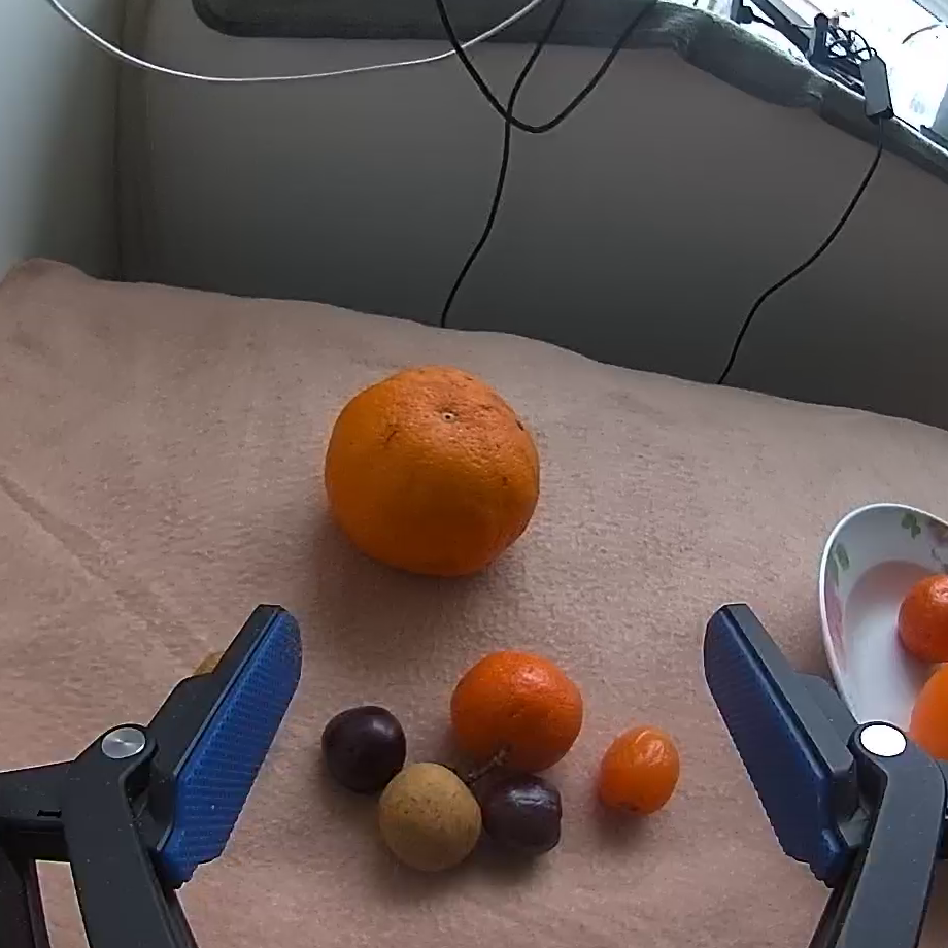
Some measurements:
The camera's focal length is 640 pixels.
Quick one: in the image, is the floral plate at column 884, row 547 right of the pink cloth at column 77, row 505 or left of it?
right
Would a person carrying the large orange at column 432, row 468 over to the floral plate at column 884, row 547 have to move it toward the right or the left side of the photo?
right
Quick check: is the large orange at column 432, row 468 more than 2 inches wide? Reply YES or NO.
YES
